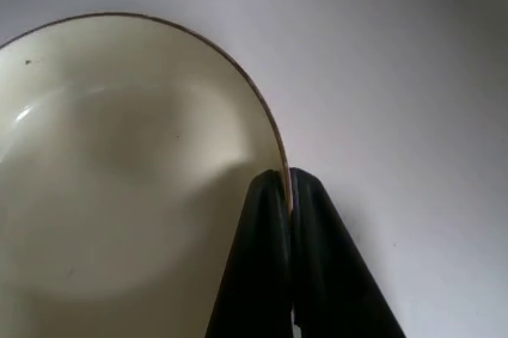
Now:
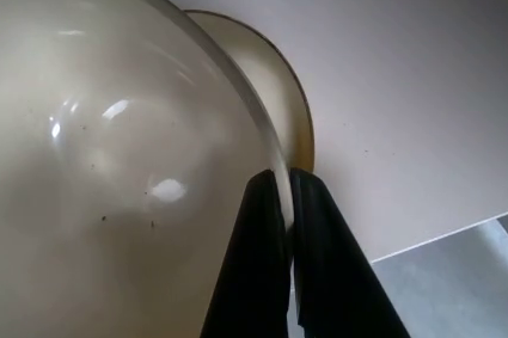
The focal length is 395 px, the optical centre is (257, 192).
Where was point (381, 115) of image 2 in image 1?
[370, 182]
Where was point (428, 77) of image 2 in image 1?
[431, 141]
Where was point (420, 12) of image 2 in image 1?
[424, 60]
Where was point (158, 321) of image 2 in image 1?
out of view
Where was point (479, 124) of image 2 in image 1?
[494, 210]
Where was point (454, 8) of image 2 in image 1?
[466, 62]
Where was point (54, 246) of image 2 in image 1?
out of view
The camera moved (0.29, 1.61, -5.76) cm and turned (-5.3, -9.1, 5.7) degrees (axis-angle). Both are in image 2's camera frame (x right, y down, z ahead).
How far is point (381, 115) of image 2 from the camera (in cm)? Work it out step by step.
Match in image 1: (370, 182)
Lens distortion: small
Corrected for the turn = (370, 182) rotated by (5.3, 9.1, -5.7) degrees = (439, 128)
Shift in x = 439 - 381 = 58 px
Pixels from centre = 439 - 257 = 182 px
Depth = (focal length * move right - pixels from centre * move ahead) / shift = (395 * 0.29 - 182 * (-5.76)) / 58 = (114.55 - (-1048.32)) / 58 = 1162.87 / 58 = 20.0 cm
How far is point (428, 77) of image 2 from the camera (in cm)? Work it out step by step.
Match in image 1: (431, 141)
Lens distortion: small
Corrected for the turn = (431, 141) rotated by (5.3, 9.1, -5.7) degrees = (508, 75)
Shift in x = 508 - 428 = 80 px
Pixels from centre = 508 - 257 = 251 px
Depth = (focal length * move right - pixels from centre * move ahead) / shift = (395 * 0.29 - 251 * (-5.76)) / 80 = (114.55 - (-1445.76)) / 80 = 1560.31 / 80 = 19.5 cm
